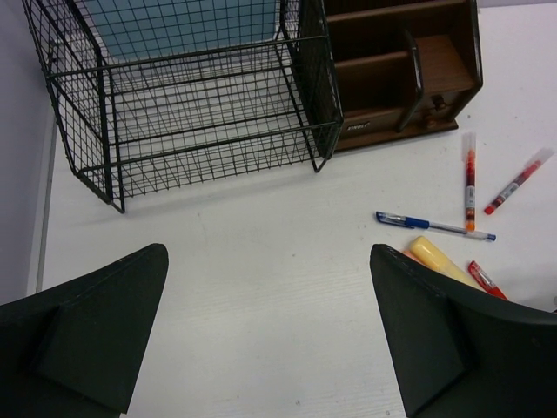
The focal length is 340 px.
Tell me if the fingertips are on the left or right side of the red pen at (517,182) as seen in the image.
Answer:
Left.
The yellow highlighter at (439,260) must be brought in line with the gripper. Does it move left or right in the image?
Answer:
Left.
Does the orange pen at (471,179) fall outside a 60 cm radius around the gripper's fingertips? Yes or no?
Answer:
No.
